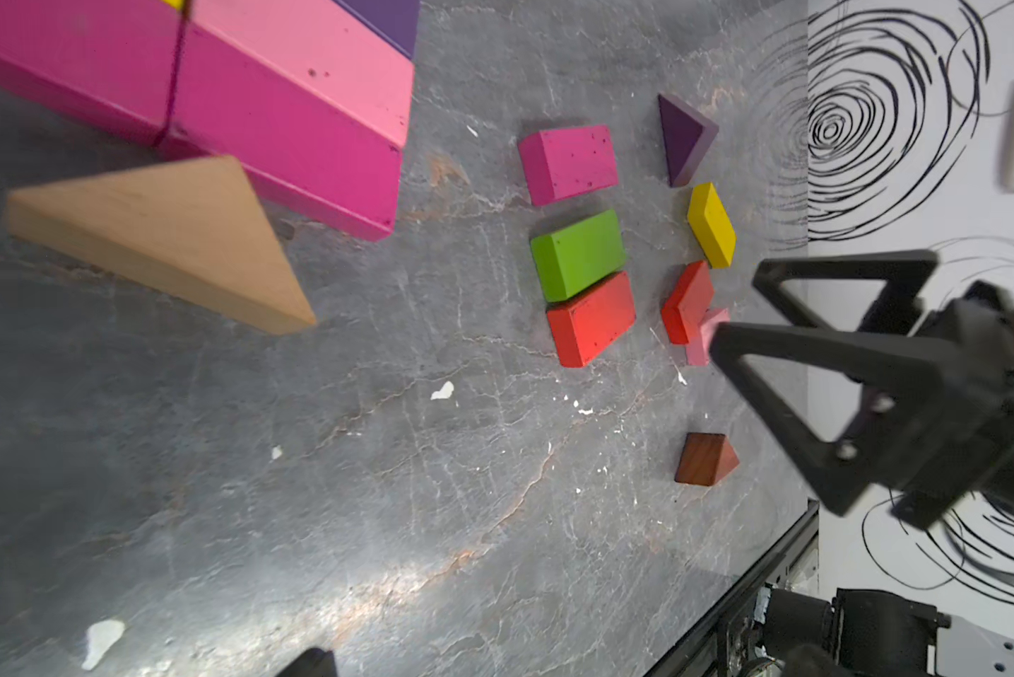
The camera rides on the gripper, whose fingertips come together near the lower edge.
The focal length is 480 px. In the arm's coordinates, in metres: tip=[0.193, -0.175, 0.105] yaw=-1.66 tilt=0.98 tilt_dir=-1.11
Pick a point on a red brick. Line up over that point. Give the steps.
Red brick: at (595, 317)
Where the gripper would land: (323, 560)
Gap right in the picture ~ 0.132 m
Gap up in the picture ~ 0.086 m
Picture right, in the arm's axes = (cos(yaw), sin(yaw)) = (cos(-1.66), sin(-1.66)) = (-0.089, -0.996)
Picture up, in the arm's axes = (-sin(yaw), cos(yaw)) = (0.996, -0.089)
Move = gap right * picture right + gap up * picture up = 0.132 * (-0.089, -0.996) + 0.086 * (0.996, -0.089) = (0.074, -0.139) m
Goal = tip + move = (0.193, -0.175) + (0.074, -0.139) = (0.267, -0.314) m
Length of the move = sqrt(0.074**2 + (-0.139)**2) = 0.157 m
Lined up before the move (within 0.02 m)? 0.157 >= 0.02, so no
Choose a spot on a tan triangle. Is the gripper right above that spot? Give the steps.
Tan triangle: at (172, 226)
Where the gripper would land: (323, 560)
Gap right in the picture ~ -0.045 m
Gap up in the picture ~ 0.085 m
Picture right, in the arm's axes = (cos(yaw), sin(yaw)) = (cos(-1.66), sin(-1.66)) = (-0.089, -0.996)
Picture up, in the arm's axes = (-sin(yaw), cos(yaw)) = (0.996, -0.089)
Move = gap right * picture right + gap up * picture up = -0.045 * (-0.089, -0.996) + 0.085 * (0.996, -0.089) = (0.089, 0.037) m
Goal = tip + move = (0.193, -0.175) + (0.089, 0.037) = (0.282, -0.138) m
Length of the move = sqrt(0.089**2 + 0.037**2) = 0.096 m
Lined up (within 0.02 m)? 0.096 >= 0.02, so no
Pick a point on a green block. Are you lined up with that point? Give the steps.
Green block: at (581, 253)
Where the gripper would land: (323, 560)
Gap right in the picture ~ 0.122 m
Gap up in the picture ~ 0.115 m
Picture right, in the arm's axes = (cos(yaw), sin(yaw)) = (cos(-1.66), sin(-1.66)) = (-0.089, -0.996)
Picture up, in the arm's axes = (-sin(yaw), cos(yaw)) = (0.996, -0.089)
Move = gap right * picture right + gap up * picture up = 0.122 * (-0.089, -0.996) + 0.115 * (0.996, -0.089) = (0.104, -0.132) m
Goal = tip + move = (0.193, -0.175) + (0.104, -0.132) = (0.297, -0.307) m
Length of the move = sqrt(0.104**2 + (-0.132)**2) = 0.168 m
Lined up (within 0.02 m)? 0.168 >= 0.02, so no
